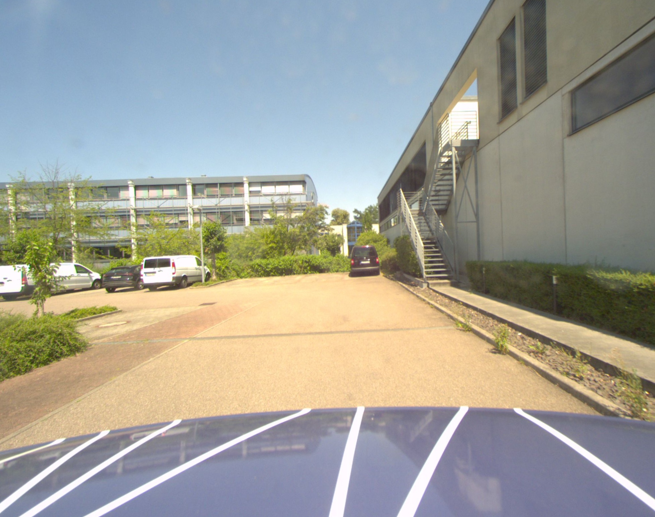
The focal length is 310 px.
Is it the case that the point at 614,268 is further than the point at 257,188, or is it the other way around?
the point at 257,188

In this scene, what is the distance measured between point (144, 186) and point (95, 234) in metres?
7.30

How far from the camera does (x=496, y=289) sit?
286 inches

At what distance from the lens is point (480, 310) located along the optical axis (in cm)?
656

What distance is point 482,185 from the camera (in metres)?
10.3

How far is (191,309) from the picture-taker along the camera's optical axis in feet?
38.2

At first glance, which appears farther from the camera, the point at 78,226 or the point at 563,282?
the point at 78,226

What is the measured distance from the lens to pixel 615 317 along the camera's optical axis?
3827 mm

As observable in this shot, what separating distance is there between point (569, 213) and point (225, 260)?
22.4 metres

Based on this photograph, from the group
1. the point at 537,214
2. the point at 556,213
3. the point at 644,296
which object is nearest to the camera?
the point at 644,296

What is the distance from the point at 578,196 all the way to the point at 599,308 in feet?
9.78

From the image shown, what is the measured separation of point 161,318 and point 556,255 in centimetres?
1128

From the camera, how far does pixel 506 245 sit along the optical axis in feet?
29.0

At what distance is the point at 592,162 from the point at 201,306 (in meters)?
12.5

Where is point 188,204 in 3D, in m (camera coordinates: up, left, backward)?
(5.71, 14.42, -34.28)

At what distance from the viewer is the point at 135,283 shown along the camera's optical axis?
18.8m

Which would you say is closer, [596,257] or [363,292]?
[596,257]

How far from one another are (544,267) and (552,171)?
7.65 feet

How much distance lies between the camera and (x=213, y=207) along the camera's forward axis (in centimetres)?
3446

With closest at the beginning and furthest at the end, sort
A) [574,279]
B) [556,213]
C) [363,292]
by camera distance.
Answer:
[574,279], [556,213], [363,292]

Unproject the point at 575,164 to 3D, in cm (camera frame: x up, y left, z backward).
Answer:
(198, -525, -587)

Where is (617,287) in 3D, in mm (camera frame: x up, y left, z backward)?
(-408, -4024, -3801)

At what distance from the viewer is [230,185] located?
36.2m
